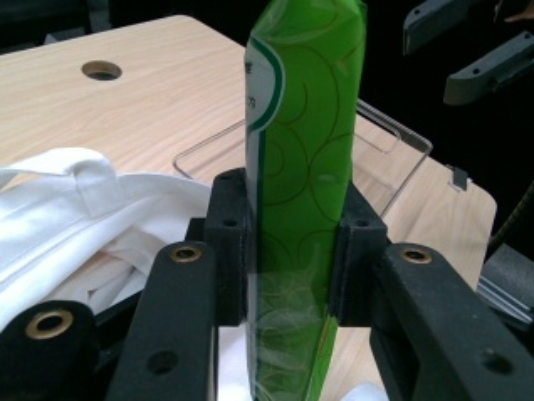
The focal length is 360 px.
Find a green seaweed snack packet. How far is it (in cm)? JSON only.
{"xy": [306, 44], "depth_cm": 6.8}
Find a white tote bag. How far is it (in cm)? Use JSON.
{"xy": [61, 235], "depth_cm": 22.5}
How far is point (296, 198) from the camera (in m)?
0.08
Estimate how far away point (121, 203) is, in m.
0.24
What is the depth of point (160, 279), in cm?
6.7
